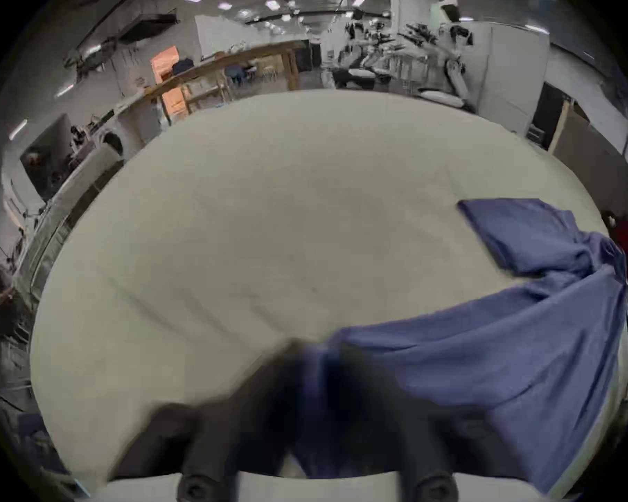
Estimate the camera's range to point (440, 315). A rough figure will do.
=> It's 4 in away.
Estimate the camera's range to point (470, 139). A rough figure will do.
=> It's 11 in away.
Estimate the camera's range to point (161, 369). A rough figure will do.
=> It's 4 in away.
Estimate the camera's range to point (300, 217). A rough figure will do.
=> It's 7 in away.
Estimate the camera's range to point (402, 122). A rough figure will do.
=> It's 13 in away.
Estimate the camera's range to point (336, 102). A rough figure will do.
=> It's 18 in away.
